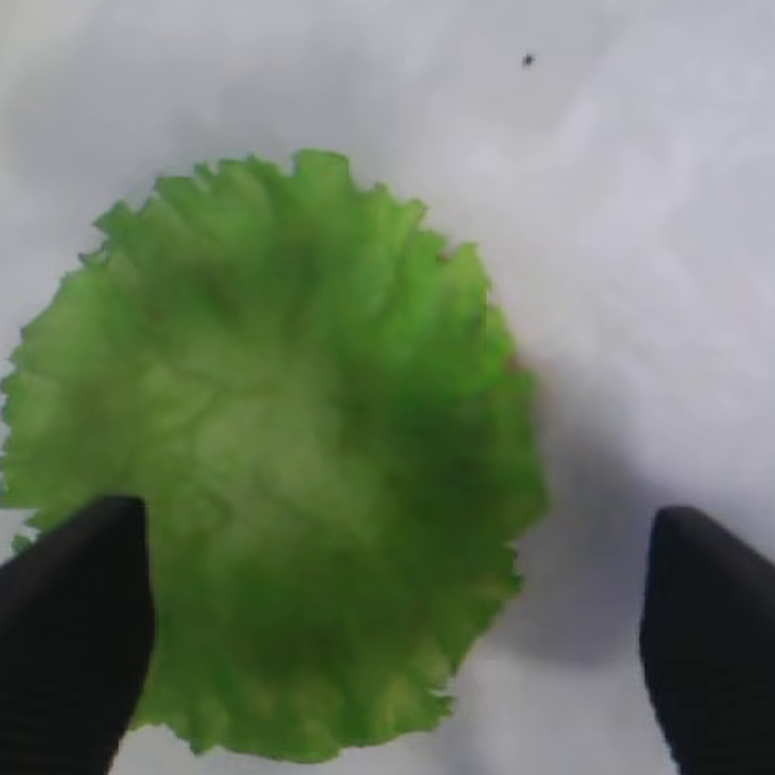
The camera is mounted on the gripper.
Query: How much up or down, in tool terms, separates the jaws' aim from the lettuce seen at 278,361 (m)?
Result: up 0.002
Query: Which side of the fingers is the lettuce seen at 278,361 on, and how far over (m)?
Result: left 0.025
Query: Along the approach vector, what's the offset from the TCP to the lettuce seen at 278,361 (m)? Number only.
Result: 0.063
